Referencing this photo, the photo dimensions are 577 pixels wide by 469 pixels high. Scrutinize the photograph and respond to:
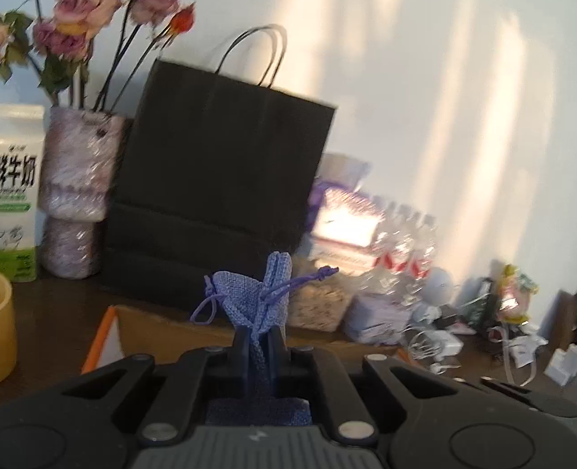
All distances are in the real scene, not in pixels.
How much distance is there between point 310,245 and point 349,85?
0.995ft

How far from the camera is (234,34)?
18.53 inches

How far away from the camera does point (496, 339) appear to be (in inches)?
25.97

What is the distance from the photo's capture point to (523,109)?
0.651 metres

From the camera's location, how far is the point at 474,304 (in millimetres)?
733

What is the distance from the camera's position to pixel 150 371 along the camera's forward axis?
0.261ft

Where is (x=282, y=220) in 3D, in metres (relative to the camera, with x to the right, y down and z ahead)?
(-0.008, -0.019, 0.455)

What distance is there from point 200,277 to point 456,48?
0.675 meters

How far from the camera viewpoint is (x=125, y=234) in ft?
1.368

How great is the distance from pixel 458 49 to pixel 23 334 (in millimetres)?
879

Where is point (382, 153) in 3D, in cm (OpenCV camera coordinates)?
(17.6, -15.0, 59.5)

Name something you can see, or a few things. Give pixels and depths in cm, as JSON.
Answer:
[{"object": "open cardboard box", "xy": [113, 334], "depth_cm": 26.3}, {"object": "wooden table", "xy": [55, 311], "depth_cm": 33.0}, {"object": "purple cloth pouch", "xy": [257, 298], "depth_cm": 16.6}, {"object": "milk carton", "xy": [14, 190], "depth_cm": 31.0}, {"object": "black paper bag", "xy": [221, 185], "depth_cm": 43.0}]

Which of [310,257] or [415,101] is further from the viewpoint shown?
[415,101]

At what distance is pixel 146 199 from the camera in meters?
0.412

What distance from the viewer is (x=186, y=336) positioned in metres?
0.303

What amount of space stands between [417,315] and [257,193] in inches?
17.79

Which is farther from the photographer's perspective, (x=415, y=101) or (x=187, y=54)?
(x=415, y=101)

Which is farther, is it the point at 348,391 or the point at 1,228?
the point at 1,228
